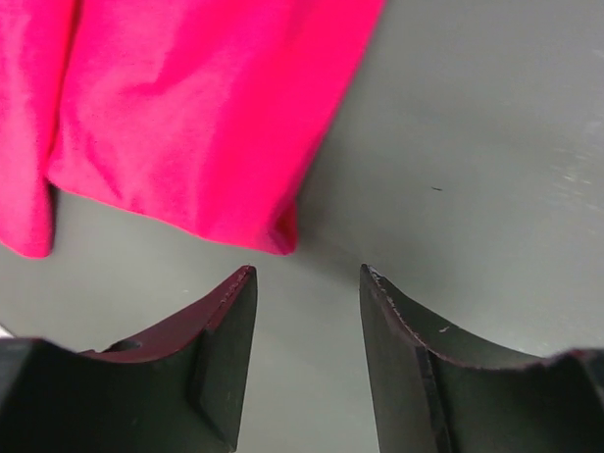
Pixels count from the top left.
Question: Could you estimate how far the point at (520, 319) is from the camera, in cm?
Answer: About 13.2 centimetres from the camera.

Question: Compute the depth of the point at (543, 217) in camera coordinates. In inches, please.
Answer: Depth: 4.7 inches.

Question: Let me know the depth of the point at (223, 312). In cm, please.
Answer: Roughly 9.8 centimetres.

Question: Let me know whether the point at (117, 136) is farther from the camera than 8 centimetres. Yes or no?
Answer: Yes

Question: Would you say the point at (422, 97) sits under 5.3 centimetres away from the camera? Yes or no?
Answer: No

